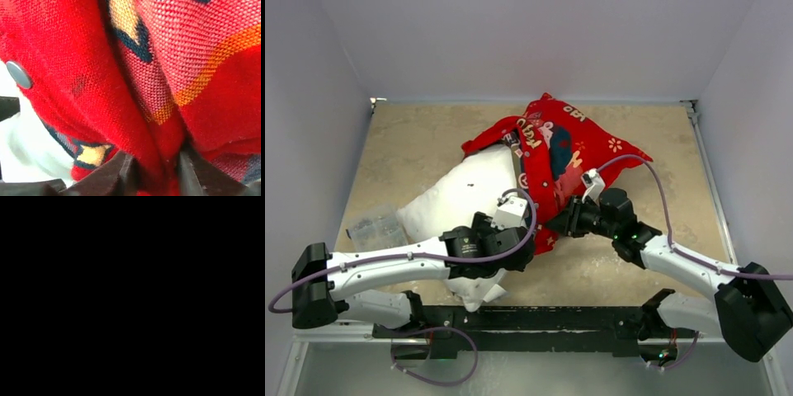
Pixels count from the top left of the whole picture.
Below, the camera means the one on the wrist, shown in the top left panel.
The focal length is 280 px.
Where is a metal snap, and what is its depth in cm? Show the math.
Pixel: (19, 74)
Edge pixels: (9, 61), (29, 88)
Size in the image = sqrt((29 - 9)**2 + (88 - 61)**2) = 34 px
Real size ~ 1.4 cm
Depth = focal length * real size / size in the image = 280 * 1.4 / 34 = 11.5 cm
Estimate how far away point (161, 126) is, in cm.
10.7
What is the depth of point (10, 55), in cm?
11.0
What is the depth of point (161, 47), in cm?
8.2
